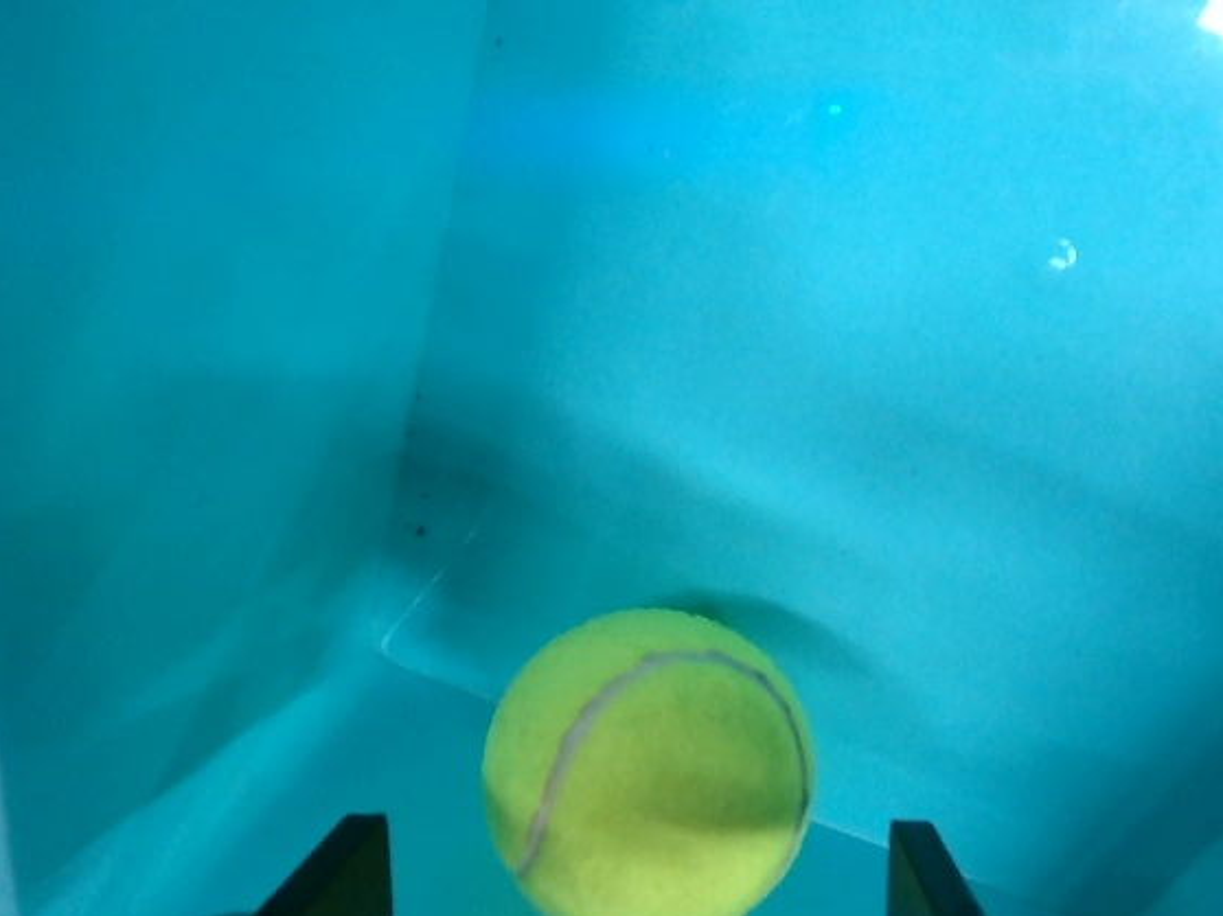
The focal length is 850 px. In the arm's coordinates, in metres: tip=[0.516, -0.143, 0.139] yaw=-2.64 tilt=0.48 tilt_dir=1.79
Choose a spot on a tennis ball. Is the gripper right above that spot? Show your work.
Tennis ball: at (645, 776)
Going straight down, the gripper lands at: (648, 828)
Error right in the image ≈ -0.001 m
Error up in the image ≈ 0.008 m
Image right, in the arm's axes = (cos(yaw), sin(yaw)) = (cos(-2.64), sin(-2.64)) = (-0.877, -0.481)
Image up, in the arm's axes = (-sin(yaw), cos(yaw)) = (0.481, -0.877)
Move = error right × image right + error up × image up = -0.001 × (-0.877, -0.481) + 0.008 × (0.481, -0.877) = (0.005, -0.007) m
Goal = tip + move = (0.516, -0.143) + (0.005, -0.007) = (0.521, -0.150) m
Distance to move = √(0.005² + (-0.007)²) = 0.009 m
Lined up (within 0.02 m)? 0.009 < 0.02, so yes
